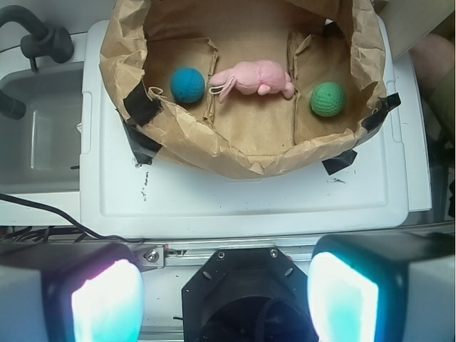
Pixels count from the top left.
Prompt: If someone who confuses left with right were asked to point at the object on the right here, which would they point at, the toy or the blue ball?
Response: the blue ball

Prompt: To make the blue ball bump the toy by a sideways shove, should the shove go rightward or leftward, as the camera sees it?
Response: rightward

